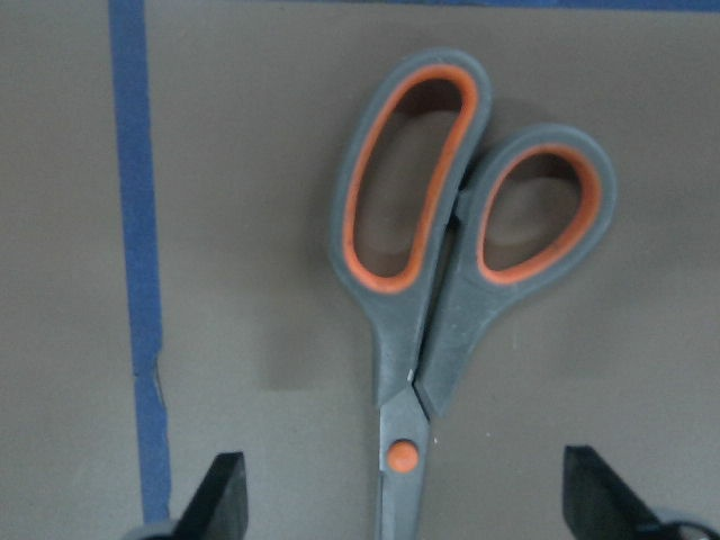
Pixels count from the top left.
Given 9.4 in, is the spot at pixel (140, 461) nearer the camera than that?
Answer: Yes
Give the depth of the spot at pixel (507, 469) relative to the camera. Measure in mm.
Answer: 175 mm
